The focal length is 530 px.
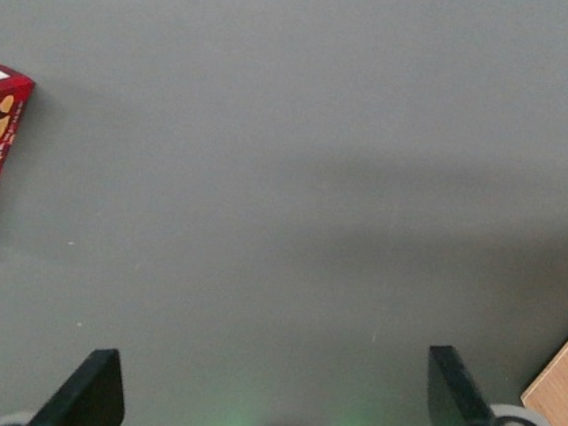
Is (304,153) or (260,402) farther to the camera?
(260,402)

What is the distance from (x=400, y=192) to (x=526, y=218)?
0.506 ft

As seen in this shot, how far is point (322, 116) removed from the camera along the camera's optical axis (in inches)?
22.63

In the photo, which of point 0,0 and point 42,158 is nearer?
point 0,0

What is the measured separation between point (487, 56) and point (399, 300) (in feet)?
1.010

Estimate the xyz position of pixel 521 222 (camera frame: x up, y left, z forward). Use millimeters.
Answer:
(-11, -281, 609)

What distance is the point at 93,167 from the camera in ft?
1.997

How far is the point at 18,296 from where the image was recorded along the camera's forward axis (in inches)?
26.64

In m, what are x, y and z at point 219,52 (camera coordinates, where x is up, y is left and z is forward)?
(0.172, 0.068, 0.555)

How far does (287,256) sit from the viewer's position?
63.8 centimetres

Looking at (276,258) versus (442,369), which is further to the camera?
(276,258)

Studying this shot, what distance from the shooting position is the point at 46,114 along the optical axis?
0.589 m

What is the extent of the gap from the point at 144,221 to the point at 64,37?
0.722 ft

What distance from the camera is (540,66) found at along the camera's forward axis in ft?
1.779

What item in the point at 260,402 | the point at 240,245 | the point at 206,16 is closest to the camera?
the point at 206,16

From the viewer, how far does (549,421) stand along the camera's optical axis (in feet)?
2.040

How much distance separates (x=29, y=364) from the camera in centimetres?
71.3

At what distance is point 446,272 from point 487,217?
84mm

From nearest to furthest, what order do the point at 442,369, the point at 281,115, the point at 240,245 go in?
the point at 442,369 → the point at 281,115 → the point at 240,245

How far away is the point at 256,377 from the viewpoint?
706mm

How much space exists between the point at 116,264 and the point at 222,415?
256 millimetres

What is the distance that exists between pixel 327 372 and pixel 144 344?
241mm

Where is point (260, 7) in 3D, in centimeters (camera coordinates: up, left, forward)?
(21.4, 2.4, 53.6)
